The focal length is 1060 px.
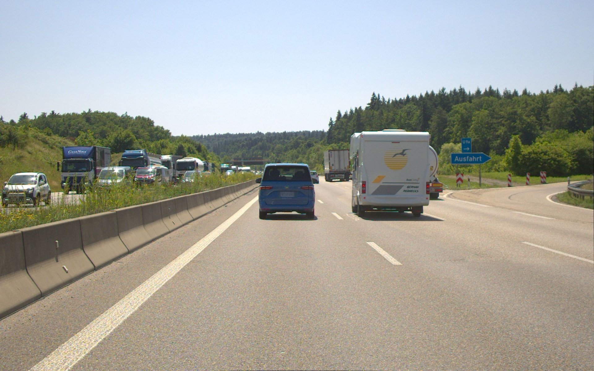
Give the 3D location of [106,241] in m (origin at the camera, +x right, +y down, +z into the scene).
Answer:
(-3.12, 0.99, 17.54)

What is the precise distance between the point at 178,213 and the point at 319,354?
64.1ft

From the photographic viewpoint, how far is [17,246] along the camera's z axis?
1207 cm

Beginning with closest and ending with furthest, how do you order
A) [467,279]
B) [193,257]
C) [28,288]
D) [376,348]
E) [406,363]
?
[406,363]
[376,348]
[28,288]
[467,279]
[193,257]

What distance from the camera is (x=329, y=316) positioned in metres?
11.3

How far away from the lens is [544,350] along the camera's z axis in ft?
30.1

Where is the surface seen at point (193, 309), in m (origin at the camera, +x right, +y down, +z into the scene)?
(-1.13, 1.41, 11.80)

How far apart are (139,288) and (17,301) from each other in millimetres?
2717

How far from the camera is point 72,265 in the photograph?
14.6 metres

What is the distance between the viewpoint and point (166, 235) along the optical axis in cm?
2438

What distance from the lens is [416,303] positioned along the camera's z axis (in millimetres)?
12447

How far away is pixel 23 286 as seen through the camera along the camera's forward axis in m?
12.0

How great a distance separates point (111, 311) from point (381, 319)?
2959 mm

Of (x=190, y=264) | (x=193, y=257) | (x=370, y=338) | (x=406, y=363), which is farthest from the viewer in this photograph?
(x=193, y=257)

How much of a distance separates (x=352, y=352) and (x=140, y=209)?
13193 millimetres

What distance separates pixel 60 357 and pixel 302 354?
2017 mm

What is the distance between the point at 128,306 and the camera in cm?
1207

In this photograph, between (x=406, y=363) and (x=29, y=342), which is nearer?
(x=406, y=363)

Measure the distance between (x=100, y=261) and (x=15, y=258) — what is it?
4.27 metres

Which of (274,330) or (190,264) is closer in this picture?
(274,330)

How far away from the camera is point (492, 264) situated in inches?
708

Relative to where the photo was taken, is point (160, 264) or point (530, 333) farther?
point (160, 264)

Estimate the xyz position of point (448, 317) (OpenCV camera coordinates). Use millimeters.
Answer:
(1638, 1435, 11297)
